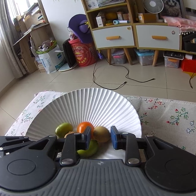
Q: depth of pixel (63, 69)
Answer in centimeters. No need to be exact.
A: 134 cm
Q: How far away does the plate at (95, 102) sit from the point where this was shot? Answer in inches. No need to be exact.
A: 9 in
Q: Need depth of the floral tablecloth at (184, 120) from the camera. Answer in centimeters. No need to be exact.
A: 16 cm
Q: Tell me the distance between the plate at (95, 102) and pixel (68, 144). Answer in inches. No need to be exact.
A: 6 in
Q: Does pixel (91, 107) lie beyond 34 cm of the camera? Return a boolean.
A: false
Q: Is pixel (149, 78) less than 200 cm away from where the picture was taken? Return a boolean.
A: true
